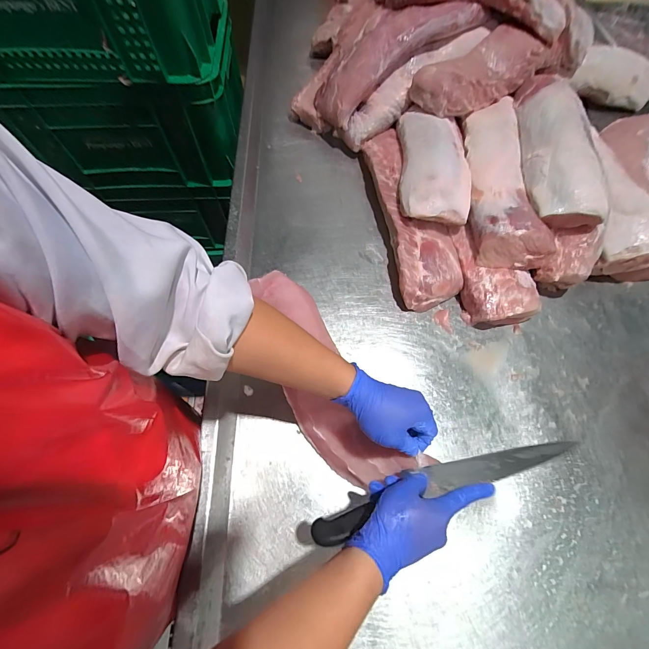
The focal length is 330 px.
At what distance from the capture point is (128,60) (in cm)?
62.0

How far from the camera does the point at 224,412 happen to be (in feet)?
1.741

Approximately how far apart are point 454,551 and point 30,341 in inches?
21.35

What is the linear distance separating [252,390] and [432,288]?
368 mm

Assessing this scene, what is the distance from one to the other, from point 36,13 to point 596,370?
113.7 centimetres

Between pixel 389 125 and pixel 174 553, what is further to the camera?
pixel 389 125

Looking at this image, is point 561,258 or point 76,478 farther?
point 561,258

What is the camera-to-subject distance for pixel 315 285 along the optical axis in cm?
65.6

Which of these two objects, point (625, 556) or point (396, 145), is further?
point (396, 145)

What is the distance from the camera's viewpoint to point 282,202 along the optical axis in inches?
30.08

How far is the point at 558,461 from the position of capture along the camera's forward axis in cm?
51.6

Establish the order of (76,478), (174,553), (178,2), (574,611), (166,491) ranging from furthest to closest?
(178,2) > (574,611) > (174,553) > (166,491) > (76,478)

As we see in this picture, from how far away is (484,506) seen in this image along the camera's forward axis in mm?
490

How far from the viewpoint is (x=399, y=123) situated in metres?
0.773

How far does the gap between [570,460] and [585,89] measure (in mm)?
965

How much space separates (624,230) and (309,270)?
0.599 m

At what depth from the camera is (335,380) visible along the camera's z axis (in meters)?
0.375

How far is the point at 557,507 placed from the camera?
1.603ft

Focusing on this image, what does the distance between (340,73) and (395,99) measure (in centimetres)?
14.1

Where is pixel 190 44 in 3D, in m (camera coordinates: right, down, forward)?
(-0.248, -0.516, 0.613)

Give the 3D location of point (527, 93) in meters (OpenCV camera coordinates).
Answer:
(0.455, -0.517, 0.743)

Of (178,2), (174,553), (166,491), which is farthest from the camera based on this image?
(178,2)

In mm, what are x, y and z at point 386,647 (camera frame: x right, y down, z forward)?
(78, 407, 418)
